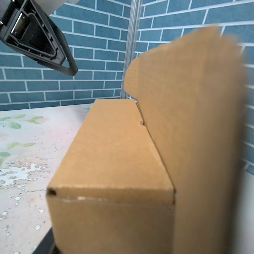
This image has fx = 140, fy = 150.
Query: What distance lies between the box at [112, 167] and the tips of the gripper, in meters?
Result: 0.047 meters
